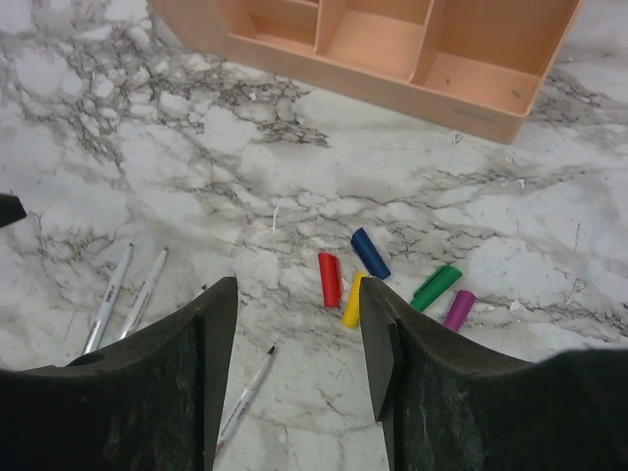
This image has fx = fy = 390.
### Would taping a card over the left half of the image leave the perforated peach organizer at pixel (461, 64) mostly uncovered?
yes

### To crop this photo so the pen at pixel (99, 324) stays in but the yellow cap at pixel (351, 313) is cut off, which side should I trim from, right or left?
right

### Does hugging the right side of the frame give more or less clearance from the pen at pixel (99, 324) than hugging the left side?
more

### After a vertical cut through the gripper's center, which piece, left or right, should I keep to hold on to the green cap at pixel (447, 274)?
right

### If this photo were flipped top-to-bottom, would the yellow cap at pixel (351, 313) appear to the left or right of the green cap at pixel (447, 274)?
left

